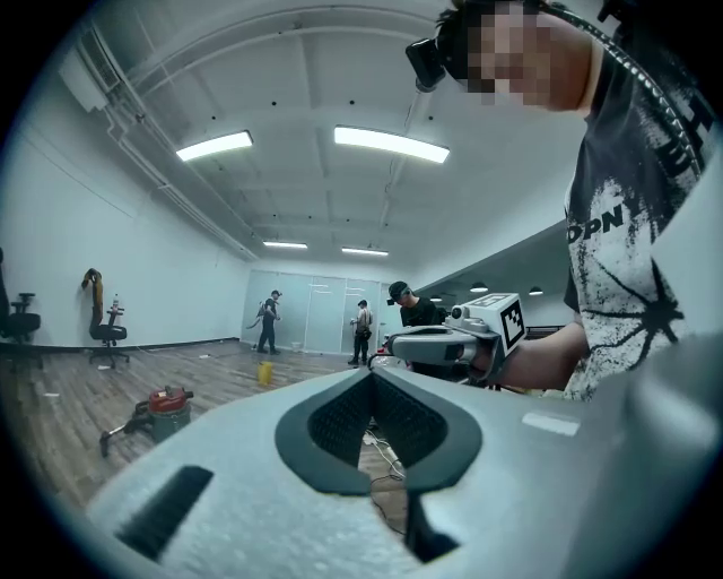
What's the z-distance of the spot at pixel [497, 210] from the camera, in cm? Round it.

About 191 cm from the camera.

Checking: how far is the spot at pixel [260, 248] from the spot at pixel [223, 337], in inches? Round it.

Around 126 in.

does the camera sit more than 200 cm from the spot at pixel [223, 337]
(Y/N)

Y

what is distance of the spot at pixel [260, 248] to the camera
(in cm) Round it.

538 cm, roughly.

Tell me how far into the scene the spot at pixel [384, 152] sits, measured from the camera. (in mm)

2221 mm from the camera.

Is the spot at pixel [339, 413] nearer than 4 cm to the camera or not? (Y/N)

N

